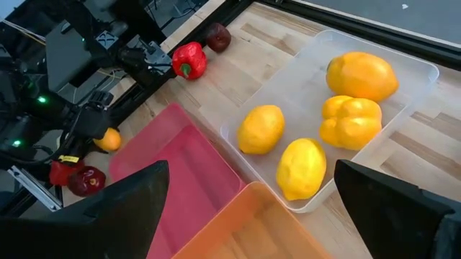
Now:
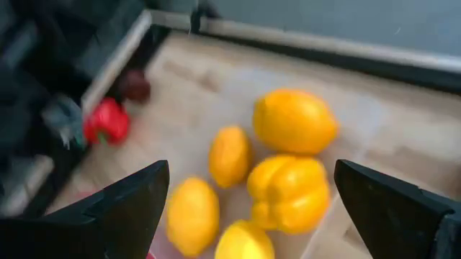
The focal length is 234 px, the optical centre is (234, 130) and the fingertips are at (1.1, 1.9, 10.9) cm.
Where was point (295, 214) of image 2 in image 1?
[358, 127]
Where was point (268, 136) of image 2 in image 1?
[339, 83]
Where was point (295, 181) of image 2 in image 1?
[361, 107]
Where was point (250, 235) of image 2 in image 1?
[313, 144]
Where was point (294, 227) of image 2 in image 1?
[355, 137]
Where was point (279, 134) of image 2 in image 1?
[351, 82]
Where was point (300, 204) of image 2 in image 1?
[362, 122]
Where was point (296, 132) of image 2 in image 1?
[365, 81]
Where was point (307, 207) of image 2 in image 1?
[367, 125]
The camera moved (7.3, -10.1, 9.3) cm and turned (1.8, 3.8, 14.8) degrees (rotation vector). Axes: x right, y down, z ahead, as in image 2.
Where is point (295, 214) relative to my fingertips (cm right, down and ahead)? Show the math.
In image 1: (358, 127)
Lens distortion: small
Corrected for the turn = (358, 127) rotated by (-1.8, -3.8, -14.8) degrees = (335, 106)
Shift in y = 106 - 214 = -108 px
Pixels from centre = 106 - 130 = -24 px
Depth = (focal length * move down - pixels from centre * move ahead) / shift = (234 * (-10.1) - (-24) * 9.3) / (-108) = (-2363.4 - (-223.2)) / (-108) = -2140.2 / (-108) = 19.8 cm
Right of the camera = (x - centre x) * depth / focal length = (295 - 234) * 19.8 / 234 = 5.2 cm
Down from the camera = (y - centre y) * depth / focal length = (214 - 130) * 19.8 / 234 = 7.1 cm
Offset = (right, down, depth) - fingertips = (5.2, 7.1, 19.8) - (1.1, 1.9, 10.9) = (4.1, 5.2, 8.9) cm
Between the fingers? no
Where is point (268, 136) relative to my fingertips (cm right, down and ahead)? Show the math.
In image 1: (339, 83)
Lens distortion: small
Corrected for the turn = (339, 83) rotated by (-1.8, -3.8, -14.8) degrees = (306, 69)
Shift in y = 69 - 136 = -67 px
Pixels from centre = 69 - 130 = -61 px
Depth = (focal length * move down - pixels from centre * move ahead) / shift = (234 * (-10.1) - (-61) * 9.3) / (-67) = (-2363.4 - (-567.3)) / (-67) = -1796.1 / (-67) = 26.8 cm
Right of the camera = (x - centre x) * depth / focal length = (268 - 234) * 26.8 / 234 = 3.9 cm
Down from the camera = (y - centre y) * depth / focal length = (136 - 130) * 26.8 / 234 = 0.7 cm
Offset = (right, down, depth) - fingertips = (3.9, 0.7, 26.8) - (1.1, 1.9, 10.9) = (2.8, -1.2, 15.9) cm
Between the fingers? no
